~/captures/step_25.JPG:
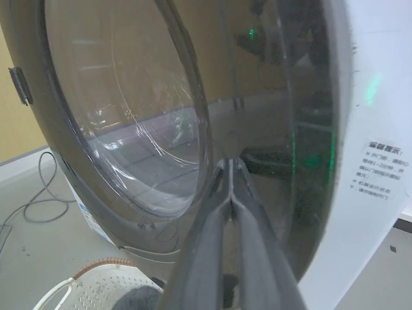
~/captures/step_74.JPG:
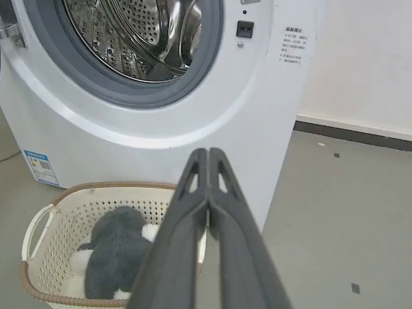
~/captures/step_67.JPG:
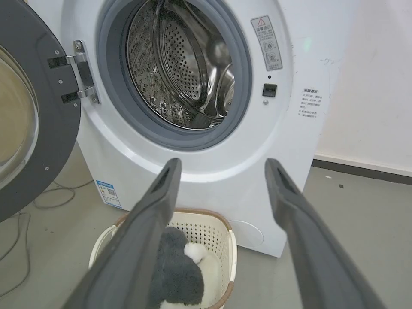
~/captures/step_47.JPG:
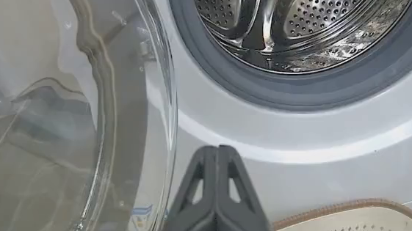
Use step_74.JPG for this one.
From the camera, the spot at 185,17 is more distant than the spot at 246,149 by 27.0 centimetres.
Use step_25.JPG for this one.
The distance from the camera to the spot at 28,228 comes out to 72.4 centimetres.
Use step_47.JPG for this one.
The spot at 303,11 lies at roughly 78.9 centimetres from the camera.
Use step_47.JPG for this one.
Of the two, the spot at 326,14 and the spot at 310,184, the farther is the spot at 326,14.
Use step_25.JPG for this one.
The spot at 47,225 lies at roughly 73.5 centimetres from the camera.
